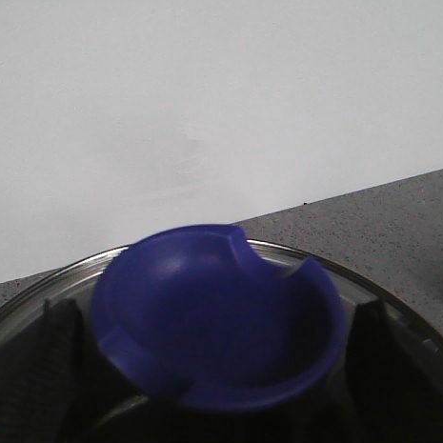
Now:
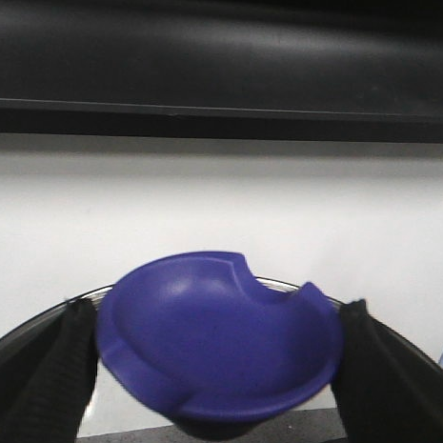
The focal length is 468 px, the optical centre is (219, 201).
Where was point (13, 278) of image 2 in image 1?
out of view
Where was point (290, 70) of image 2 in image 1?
out of view
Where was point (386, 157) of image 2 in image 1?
out of view
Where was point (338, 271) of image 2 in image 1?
[167, 72]
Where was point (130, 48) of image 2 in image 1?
out of view
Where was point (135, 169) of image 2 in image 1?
out of view
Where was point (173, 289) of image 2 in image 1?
moved
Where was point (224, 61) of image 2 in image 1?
out of view
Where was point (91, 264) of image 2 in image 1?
out of view
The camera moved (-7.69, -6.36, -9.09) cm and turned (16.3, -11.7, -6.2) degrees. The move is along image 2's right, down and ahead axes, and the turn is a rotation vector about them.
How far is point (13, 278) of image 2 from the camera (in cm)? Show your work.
Match in image 1: out of view, so can't triangulate
Depth by eye ~ 39.8 cm
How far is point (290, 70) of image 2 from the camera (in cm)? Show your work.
Match in image 1: out of view, so can't triangulate
Depth by eye ~ 37.5 cm
